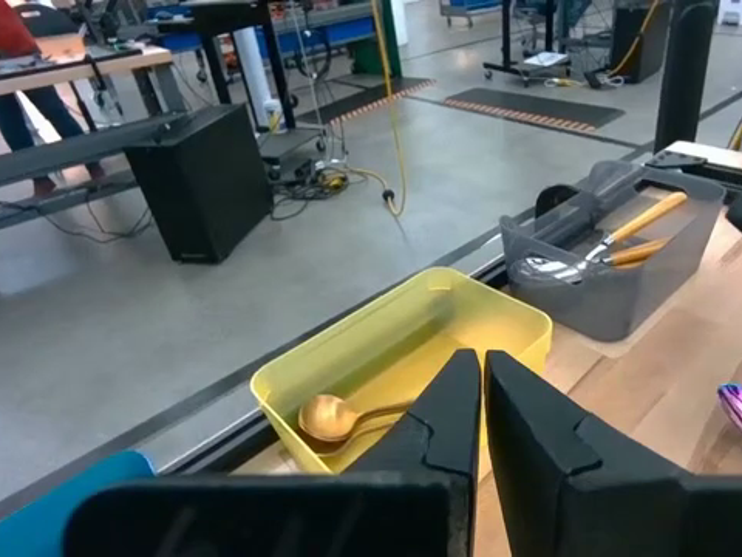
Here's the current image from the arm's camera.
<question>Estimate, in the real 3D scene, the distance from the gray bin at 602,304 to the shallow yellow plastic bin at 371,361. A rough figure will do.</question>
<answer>approx 0.20 m</answer>
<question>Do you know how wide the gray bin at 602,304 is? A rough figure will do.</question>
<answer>0.15 m</answer>
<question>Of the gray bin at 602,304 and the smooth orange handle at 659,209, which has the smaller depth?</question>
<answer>The gray bin is nearer the lens.</answer>
